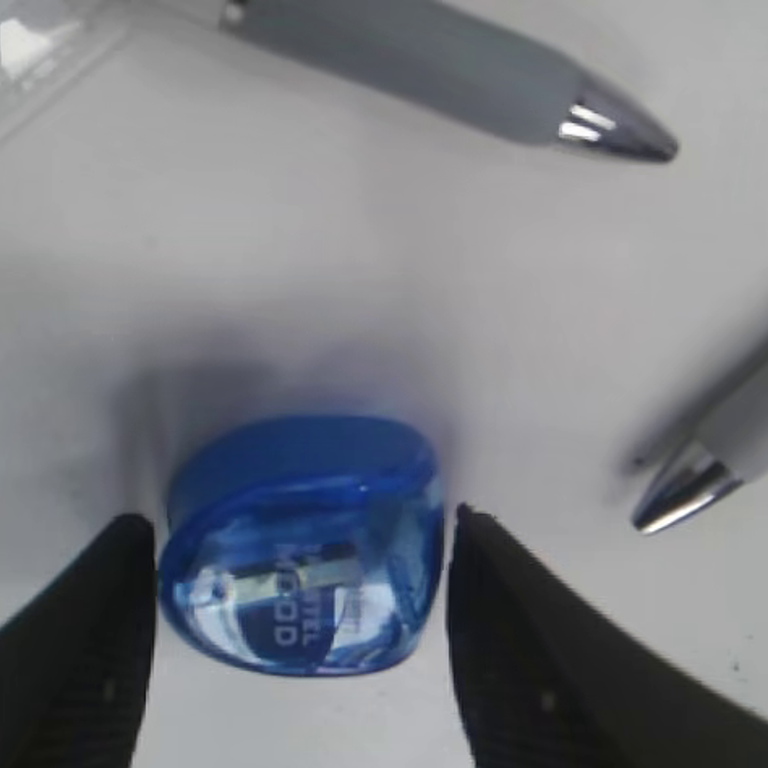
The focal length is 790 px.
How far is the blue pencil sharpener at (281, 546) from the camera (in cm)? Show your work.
Real size ≈ 3.8 cm
Edge pixels: (166, 546), (441, 546)
Size in the image = 441 - 166 = 275 px
Depth = focal length * real size / size in the image = 790 * 3.8 / 275 = 10.9 cm
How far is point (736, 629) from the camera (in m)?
0.141
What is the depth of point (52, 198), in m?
0.101
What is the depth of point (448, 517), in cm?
12.7
